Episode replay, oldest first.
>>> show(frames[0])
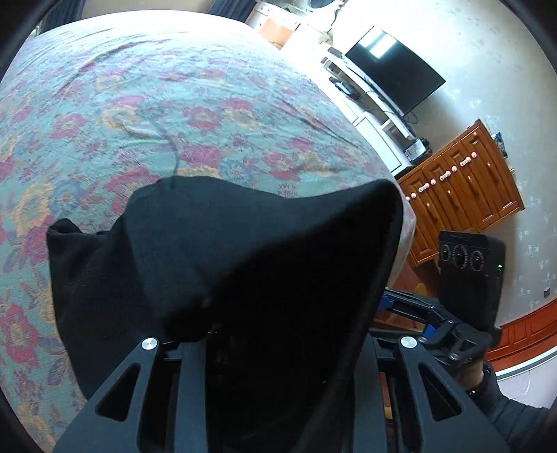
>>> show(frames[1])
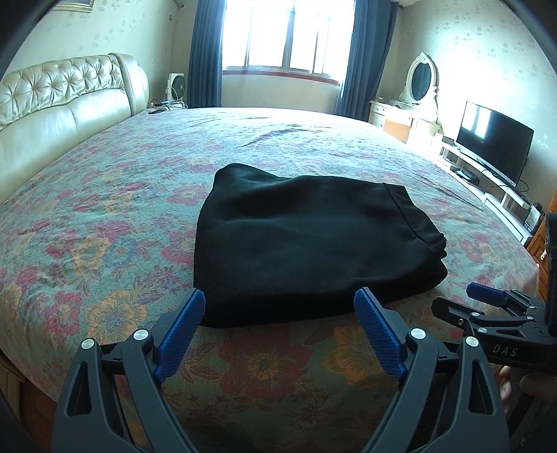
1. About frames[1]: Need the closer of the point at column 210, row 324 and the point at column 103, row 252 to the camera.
point at column 210, row 324
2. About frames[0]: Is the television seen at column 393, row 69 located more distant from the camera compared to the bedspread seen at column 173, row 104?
yes
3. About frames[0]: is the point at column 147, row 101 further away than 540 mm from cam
no
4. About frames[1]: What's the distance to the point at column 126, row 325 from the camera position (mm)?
142
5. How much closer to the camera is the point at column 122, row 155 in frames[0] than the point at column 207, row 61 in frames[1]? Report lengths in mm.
1854
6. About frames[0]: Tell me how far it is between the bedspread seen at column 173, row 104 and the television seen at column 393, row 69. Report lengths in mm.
1758
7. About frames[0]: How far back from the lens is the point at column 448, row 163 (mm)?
1009
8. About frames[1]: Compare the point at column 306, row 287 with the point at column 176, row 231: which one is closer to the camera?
point at column 306, row 287
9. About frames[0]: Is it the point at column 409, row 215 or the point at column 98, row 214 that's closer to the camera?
point at column 98, row 214
